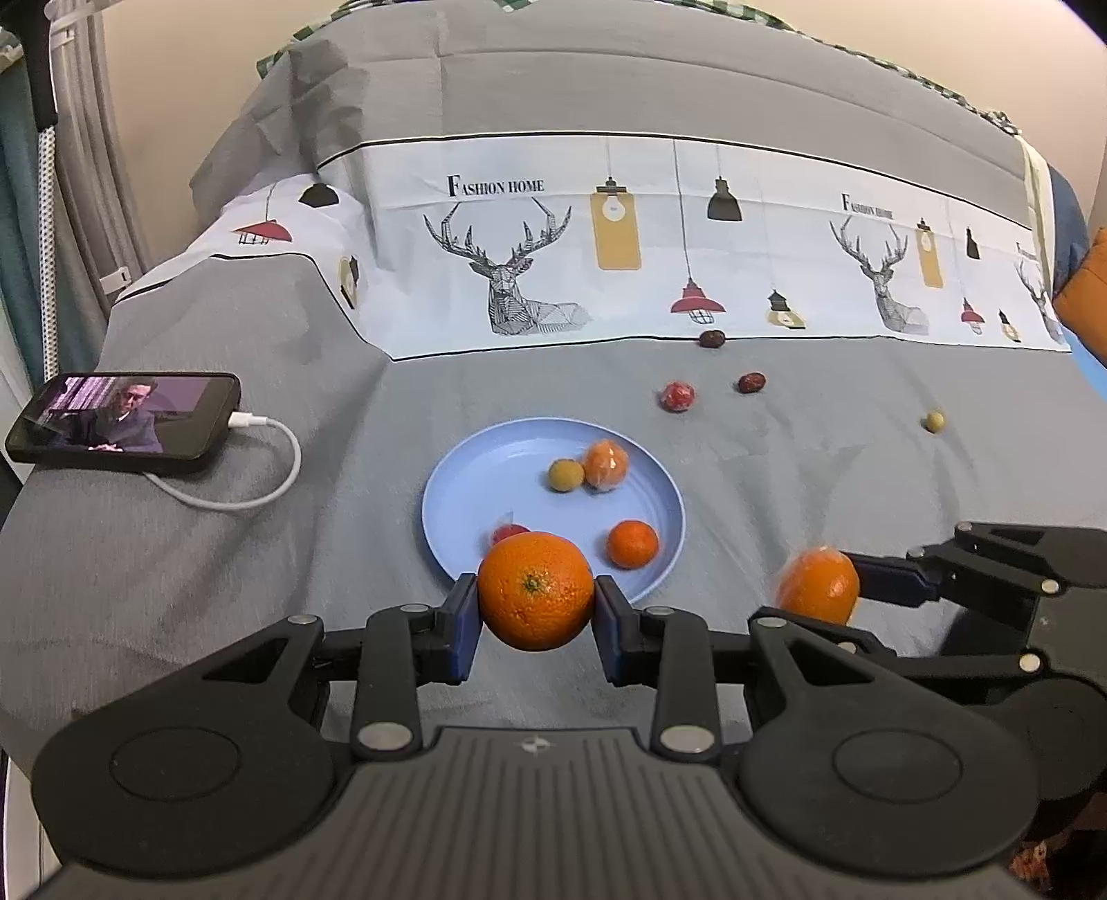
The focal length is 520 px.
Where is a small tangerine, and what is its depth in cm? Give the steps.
Pixel: (632, 544)
Edges: (612, 563), (650, 526)
Size in the image = √((650 - 612)² + (563 - 526)²) = 53 px
Actual size ≈ 3.8 cm
Distance from the camera = focal length × actual size / size in the image = 520 × 3.8 / 53 = 37.3 cm
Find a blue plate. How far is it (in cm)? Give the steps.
Pixel: (477, 478)
Edges: (424, 486), (686, 521)
Size in the image = √((686 - 424)² + (521 - 486)²) = 264 px
Actual size ≈ 20.0 cm
Distance from the camera = focal length × actual size / size in the image = 520 × 20.0 / 264 = 39.4 cm
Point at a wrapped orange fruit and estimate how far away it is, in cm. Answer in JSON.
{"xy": [605, 464], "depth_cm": 40.8}
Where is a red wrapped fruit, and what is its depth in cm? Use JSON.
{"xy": [676, 395], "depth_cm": 50.3}
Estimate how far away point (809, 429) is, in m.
0.491
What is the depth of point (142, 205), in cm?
66.3
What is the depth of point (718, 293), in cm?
65.4
